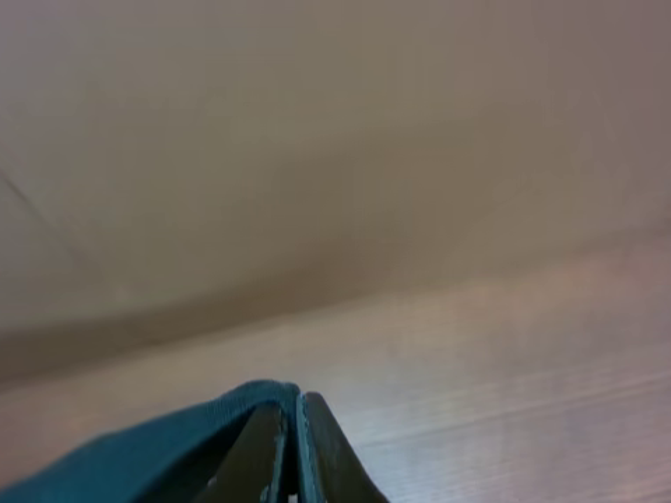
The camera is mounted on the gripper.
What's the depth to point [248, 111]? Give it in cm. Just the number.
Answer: 32.2
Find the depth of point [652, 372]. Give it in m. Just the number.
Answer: 0.483
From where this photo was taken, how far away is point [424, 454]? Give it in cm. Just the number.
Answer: 45.4
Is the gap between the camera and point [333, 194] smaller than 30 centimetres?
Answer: No.
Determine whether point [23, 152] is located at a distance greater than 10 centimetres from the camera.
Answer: Yes.
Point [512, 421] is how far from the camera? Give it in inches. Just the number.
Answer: 18.4
